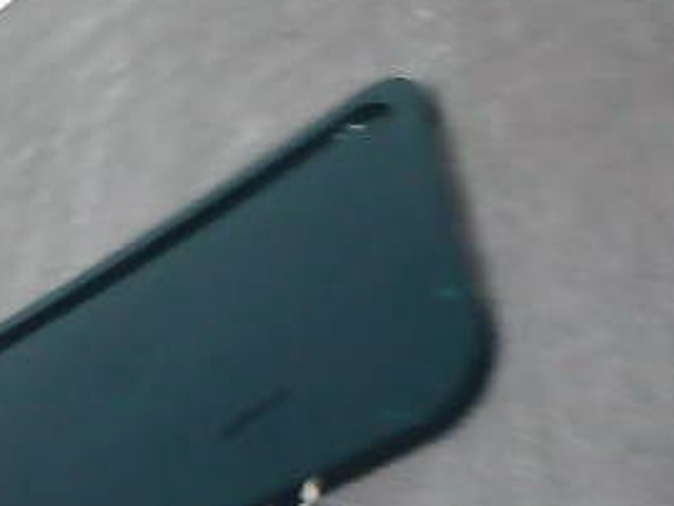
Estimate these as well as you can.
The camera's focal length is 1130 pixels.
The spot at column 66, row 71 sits 26 inches from the camera.
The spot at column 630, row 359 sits 11 inches from the camera.
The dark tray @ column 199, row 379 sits 15 inches from the camera.
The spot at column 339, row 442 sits 12 inches from the camera.
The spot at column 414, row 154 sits 15 inches from the camera.
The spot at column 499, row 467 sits 11 inches from the camera.
